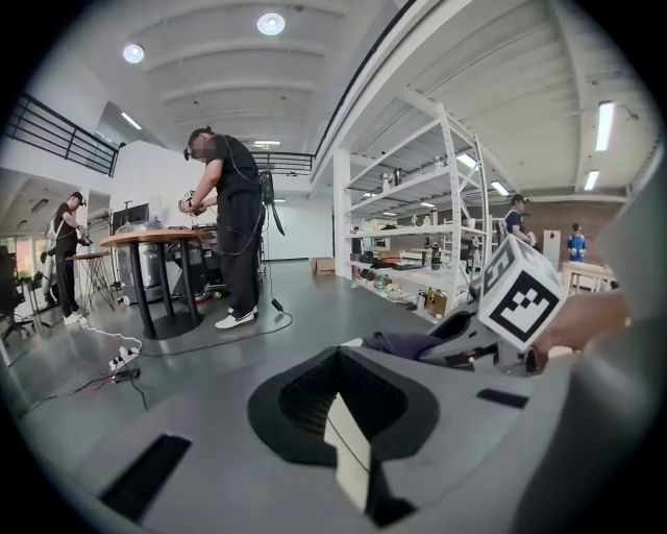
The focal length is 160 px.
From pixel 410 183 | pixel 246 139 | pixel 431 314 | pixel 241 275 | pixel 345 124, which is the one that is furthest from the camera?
pixel 246 139

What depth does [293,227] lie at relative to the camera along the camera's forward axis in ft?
18.503

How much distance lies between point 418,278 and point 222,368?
1.493 metres

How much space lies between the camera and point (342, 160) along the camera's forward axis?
2.508 metres

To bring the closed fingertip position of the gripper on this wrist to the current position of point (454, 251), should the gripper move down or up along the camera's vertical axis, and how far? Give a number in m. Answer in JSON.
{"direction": "up", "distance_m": 0.168}

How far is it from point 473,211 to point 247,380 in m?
7.384

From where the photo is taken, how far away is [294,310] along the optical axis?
1417mm

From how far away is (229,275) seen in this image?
0.988 metres

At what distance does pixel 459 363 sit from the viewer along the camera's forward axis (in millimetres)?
144

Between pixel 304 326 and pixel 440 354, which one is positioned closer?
pixel 440 354

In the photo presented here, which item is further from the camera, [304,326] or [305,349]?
[304,326]

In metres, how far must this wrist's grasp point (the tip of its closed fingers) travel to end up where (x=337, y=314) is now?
1.256

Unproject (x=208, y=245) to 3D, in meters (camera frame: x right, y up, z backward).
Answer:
(-1.669, 0.306, -1.744)

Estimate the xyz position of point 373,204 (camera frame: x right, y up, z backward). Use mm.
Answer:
(523, 865, -2008)

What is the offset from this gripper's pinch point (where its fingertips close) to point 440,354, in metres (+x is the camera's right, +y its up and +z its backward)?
(0.125, -0.055, -0.052)

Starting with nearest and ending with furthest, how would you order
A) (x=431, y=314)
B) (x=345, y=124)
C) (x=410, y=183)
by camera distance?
(x=410, y=183)
(x=431, y=314)
(x=345, y=124)

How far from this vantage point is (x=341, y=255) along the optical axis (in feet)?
8.926

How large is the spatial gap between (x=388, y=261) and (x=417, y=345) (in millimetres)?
1980

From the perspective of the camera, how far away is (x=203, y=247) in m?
1.592

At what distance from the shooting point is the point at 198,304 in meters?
1.447

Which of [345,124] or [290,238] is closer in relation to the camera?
[345,124]

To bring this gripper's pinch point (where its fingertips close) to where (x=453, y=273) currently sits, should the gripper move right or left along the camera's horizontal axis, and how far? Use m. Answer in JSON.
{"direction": "right", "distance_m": 0.813}

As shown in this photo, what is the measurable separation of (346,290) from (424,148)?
5.973 feet

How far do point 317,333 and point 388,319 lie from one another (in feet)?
1.861

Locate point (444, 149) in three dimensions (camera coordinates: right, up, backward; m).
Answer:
(1.095, 1.193, -1.154)

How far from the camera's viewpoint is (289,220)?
218.58 inches

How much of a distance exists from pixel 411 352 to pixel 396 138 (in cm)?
344.2
